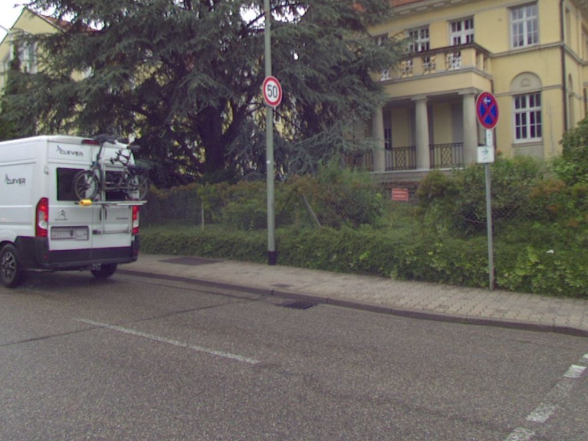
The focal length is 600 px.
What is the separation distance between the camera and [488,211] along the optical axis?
1068 centimetres

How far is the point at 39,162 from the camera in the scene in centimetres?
922

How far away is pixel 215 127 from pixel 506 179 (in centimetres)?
1116

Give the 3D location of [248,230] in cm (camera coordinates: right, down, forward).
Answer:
(-112, 22, 1452)

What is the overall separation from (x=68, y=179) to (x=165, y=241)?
2056 mm

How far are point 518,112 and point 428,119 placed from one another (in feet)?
11.1

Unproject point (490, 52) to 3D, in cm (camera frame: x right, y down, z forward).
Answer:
(727, -609, 2270)

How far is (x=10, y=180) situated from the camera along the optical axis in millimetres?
9710

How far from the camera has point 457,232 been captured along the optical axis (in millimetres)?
11213

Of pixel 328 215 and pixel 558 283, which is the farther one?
pixel 328 215

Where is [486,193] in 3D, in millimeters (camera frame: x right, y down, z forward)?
(3433, -481, 11124)

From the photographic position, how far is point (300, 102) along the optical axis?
18.7 metres

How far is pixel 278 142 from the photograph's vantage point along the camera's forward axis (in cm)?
1687

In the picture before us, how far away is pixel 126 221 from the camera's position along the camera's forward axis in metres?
9.42

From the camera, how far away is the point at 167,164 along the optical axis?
31.9ft

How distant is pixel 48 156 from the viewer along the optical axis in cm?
901

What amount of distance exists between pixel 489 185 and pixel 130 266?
6.30 metres

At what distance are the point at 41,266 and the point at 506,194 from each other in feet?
24.5

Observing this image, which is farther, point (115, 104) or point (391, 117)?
point (391, 117)

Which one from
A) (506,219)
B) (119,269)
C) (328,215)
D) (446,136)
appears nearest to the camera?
(119,269)

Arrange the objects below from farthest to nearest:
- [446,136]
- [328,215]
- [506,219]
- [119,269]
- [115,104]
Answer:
[446,136]
[115,104]
[328,215]
[506,219]
[119,269]

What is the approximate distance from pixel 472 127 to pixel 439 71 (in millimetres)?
2321
